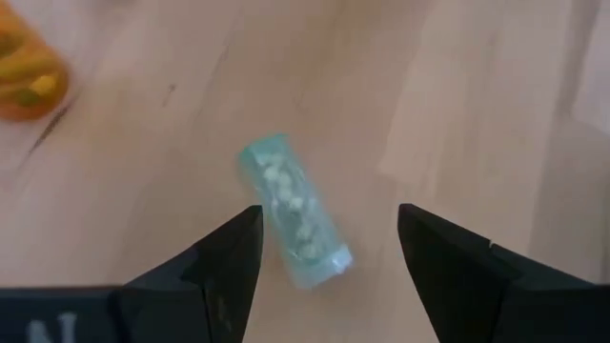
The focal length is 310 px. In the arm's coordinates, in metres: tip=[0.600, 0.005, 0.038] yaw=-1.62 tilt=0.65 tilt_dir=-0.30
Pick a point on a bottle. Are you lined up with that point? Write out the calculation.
Bottle: pixel (34, 79)
Where the gripper would land, going straight down: (313, 231)
Error right in the picture ~ -0.116 m
Error up in the picture ~ 0.053 m
Picture right, in the arm's axes = (cos(yaw), sin(yaw)) = (cos(-1.62), sin(-1.62)) = (-0.049, -0.999)
Picture up, in the arm's axes = (-sin(yaw), cos(yaw)) = (0.999, -0.049)
Move = error right * picture right + error up * picture up = -0.116 * (-0.049, -0.999) + 0.053 * (0.999, -0.049) = (0.059, 0.113) m
Goal = tip + move = (0.600, 0.005) + (0.059, 0.113) = (0.659, 0.118) m
Length of the move = sqrt(0.059**2 + 0.113**2) = 0.127 m
Lined up (within 0.02 m)? 0.127 >= 0.02, so no
